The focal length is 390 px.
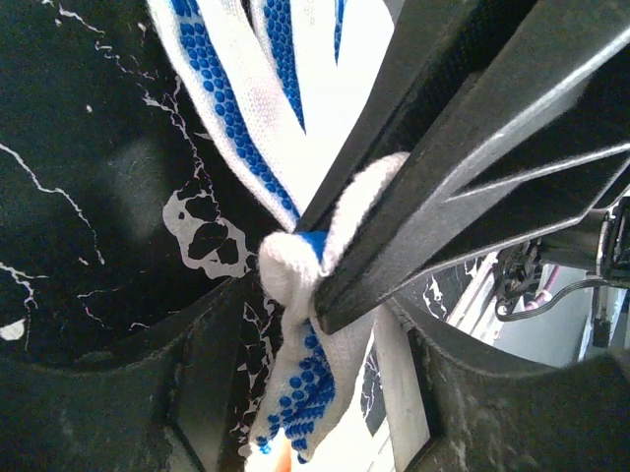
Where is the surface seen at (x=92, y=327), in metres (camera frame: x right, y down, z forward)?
(-0.066, 0.027, 0.117)

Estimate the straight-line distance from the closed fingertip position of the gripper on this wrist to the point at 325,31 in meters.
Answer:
0.10

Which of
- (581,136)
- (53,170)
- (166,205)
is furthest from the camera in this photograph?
(166,205)

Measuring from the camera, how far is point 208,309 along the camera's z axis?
4.29 inches

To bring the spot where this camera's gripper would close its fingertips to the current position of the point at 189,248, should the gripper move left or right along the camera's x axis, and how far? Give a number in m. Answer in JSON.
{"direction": "left", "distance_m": 0.041}

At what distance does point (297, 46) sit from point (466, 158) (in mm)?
101

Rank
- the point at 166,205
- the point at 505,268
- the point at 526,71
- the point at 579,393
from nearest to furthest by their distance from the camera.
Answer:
the point at 579,393 < the point at 526,71 < the point at 166,205 < the point at 505,268

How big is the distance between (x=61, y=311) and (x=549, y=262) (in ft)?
1.42

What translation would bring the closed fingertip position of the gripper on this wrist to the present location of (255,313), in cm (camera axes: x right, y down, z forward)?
(-2.1, 1.2, 1.3)

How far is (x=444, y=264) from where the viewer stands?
93mm

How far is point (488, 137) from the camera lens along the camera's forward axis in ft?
0.21

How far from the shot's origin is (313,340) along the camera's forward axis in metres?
0.10

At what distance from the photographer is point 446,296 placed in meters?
0.29

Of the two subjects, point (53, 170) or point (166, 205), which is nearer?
point (53, 170)

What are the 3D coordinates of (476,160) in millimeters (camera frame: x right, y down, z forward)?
(30, -14, 67)

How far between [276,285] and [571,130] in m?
0.07

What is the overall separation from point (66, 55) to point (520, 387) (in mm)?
125

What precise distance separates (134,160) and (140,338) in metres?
0.06

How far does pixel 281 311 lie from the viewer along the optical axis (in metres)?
0.17

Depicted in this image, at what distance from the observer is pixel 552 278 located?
50.4 centimetres

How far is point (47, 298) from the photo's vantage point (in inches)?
4.22

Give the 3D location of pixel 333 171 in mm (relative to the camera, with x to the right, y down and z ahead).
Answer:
(5, -14, 78)

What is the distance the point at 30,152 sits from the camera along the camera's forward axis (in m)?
0.10

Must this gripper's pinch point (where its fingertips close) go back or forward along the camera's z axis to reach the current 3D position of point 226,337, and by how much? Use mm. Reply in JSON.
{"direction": "back", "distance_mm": 30}

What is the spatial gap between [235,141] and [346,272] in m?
0.07

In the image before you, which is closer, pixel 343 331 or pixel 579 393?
pixel 579 393
